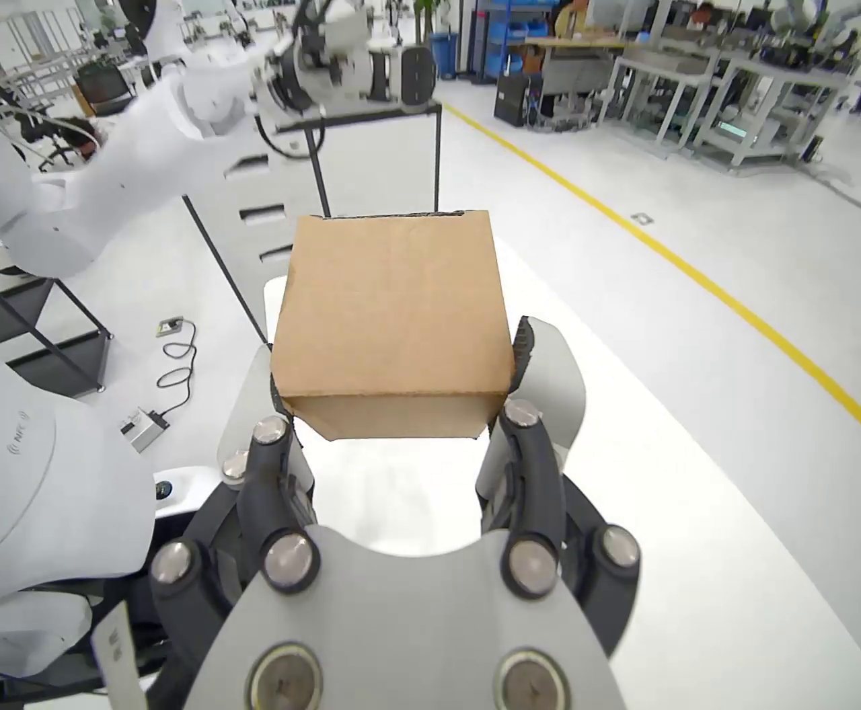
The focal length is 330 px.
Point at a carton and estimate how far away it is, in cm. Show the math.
Position in the image: (393, 303)
Opposite edges: (276, 331), (508, 323)
Span in the image = √((508 - 276)² + (331 - 323)²) = 232 px
True span ≈ 7.8 cm
Depth = focal length · true span / span in the image = 330 · 7.8 / 232 = 11.1 cm
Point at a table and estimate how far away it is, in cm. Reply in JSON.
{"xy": [403, 470], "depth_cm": 46.2}
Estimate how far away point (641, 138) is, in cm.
299.1
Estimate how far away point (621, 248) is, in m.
1.895
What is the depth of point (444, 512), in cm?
42.4
